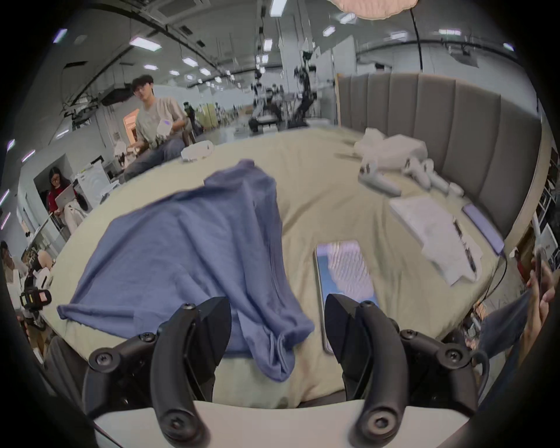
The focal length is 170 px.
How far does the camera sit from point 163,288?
0.697ft

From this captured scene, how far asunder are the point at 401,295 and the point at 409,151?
44.6 centimetres

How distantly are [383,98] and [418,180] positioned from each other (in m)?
0.449

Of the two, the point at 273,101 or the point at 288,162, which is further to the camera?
the point at 273,101

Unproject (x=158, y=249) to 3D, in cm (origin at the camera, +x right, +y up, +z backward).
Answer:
(-25.4, -5.2, -28.4)

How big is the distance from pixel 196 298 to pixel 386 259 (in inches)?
10.99

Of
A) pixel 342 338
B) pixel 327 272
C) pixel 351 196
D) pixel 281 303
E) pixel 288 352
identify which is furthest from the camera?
pixel 351 196

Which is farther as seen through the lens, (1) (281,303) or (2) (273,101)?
(2) (273,101)

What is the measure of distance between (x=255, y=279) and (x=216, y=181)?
0.301 m

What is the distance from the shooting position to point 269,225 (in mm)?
274

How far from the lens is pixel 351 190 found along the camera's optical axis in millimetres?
350

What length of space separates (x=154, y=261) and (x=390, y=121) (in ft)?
3.007

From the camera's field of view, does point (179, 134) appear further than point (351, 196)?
Yes

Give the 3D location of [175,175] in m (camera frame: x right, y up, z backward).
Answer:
(-0.472, 0.220, -0.628)

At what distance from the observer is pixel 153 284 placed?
218 mm

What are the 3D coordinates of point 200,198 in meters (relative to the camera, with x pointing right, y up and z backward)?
(-0.209, 0.068, -0.399)

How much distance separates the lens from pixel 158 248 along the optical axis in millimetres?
284

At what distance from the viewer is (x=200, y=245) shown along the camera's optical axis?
0.279m

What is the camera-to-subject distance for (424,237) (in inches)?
8.62

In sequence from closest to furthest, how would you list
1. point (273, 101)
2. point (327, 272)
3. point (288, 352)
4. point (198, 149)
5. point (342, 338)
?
1. point (342, 338)
2. point (288, 352)
3. point (327, 272)
4. point (198, 149)
5. point (273, 101)

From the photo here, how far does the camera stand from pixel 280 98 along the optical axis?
10.567ft

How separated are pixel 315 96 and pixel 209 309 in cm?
286.2

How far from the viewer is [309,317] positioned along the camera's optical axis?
16.9 cm
